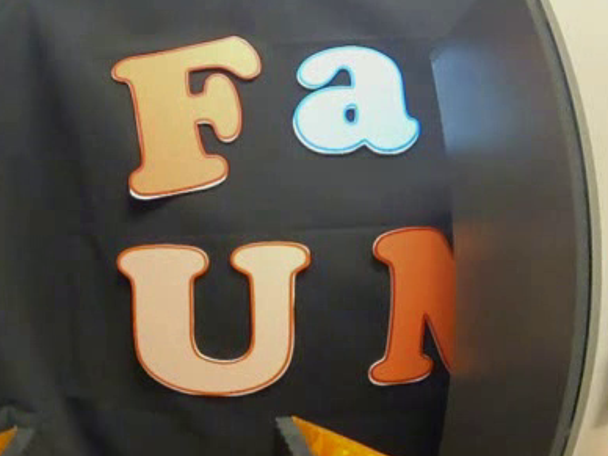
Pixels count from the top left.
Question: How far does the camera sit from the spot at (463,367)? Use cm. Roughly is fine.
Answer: 72 cm

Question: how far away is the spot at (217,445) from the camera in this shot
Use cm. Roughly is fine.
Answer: 85 cm

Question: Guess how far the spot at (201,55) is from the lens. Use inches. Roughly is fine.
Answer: 35 in

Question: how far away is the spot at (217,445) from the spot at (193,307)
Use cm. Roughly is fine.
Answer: 31 cm

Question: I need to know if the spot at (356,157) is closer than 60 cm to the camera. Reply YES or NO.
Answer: NO

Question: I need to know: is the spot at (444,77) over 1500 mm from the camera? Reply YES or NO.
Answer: NO

